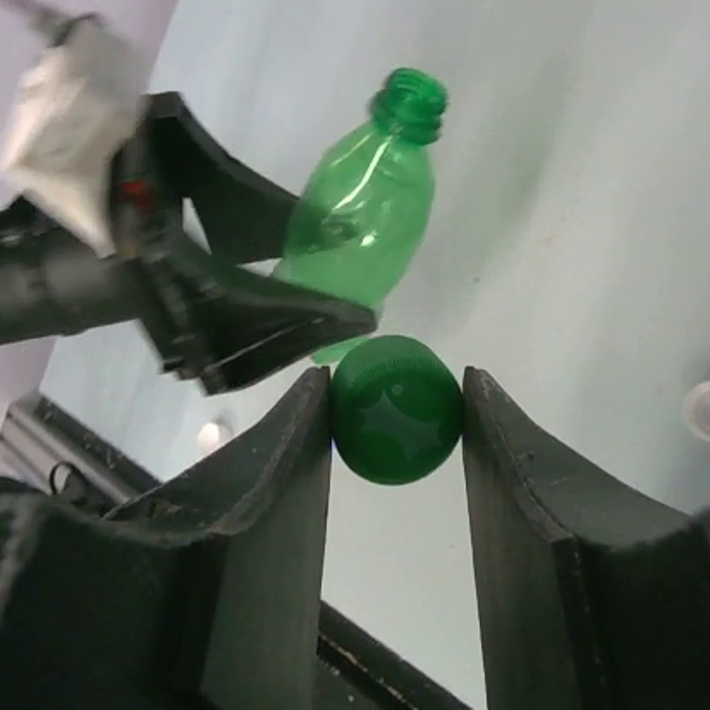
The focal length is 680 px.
(1) I'd like to know the width of the green bottle at (356, 229).
a) 2.8 cm
b) 5.3 cm
Solution: b)
(2) The length of the green bottle at (356, 229) is what?
a) 4.8 cm
b) 10.5 cm
c) 23.0 cm
d) 50.3 cm
Solution: b)
(3) Which of the two, the green cap at (394, 392) or the green bottle at (356, 229), is further from the camera?
a) the green cap
b) the green bottle
Solution: b)
